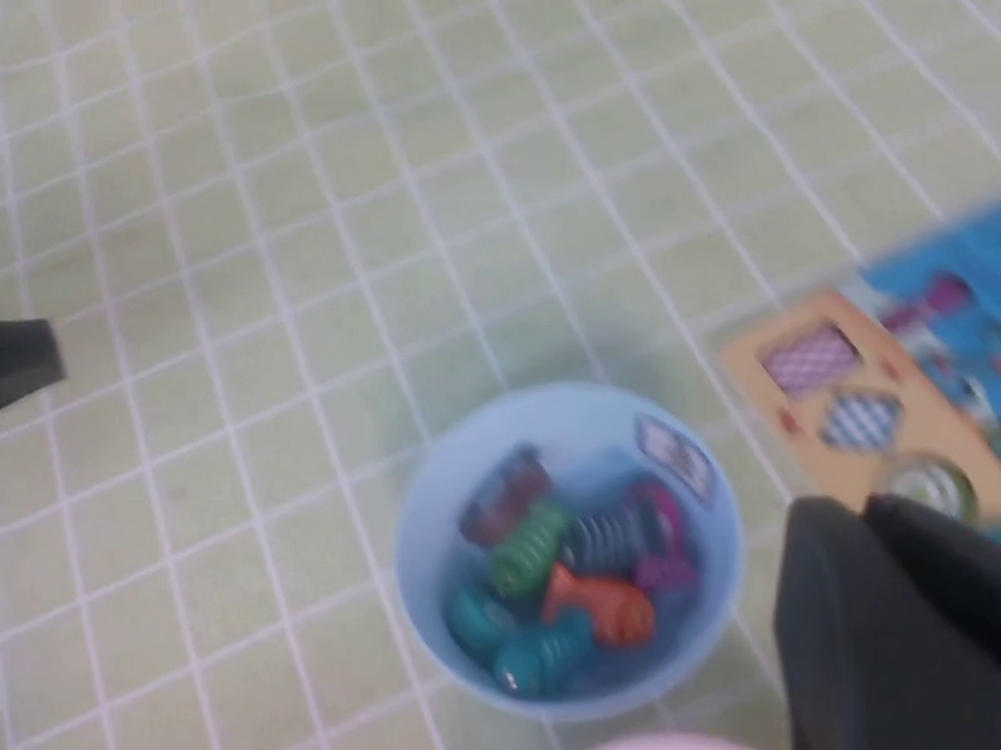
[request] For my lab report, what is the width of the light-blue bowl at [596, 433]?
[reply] 12 cm.
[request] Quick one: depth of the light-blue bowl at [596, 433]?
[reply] 37 cm.
